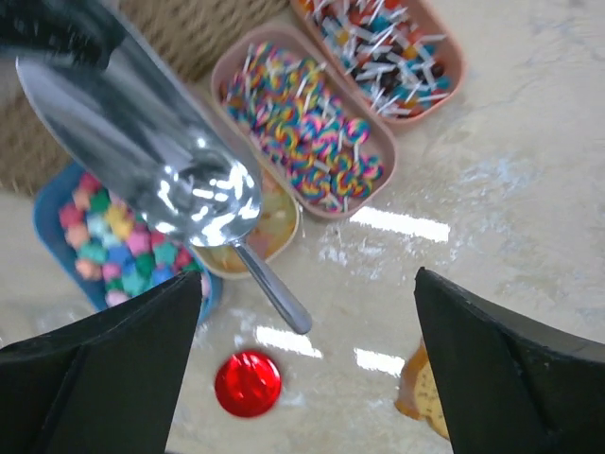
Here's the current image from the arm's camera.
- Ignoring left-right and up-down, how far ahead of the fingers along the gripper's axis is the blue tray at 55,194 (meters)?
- 0.17 m
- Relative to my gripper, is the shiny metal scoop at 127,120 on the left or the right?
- Left
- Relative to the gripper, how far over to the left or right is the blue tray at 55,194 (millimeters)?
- Left: 243 mm
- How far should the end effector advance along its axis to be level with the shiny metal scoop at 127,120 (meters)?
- 0.05 m
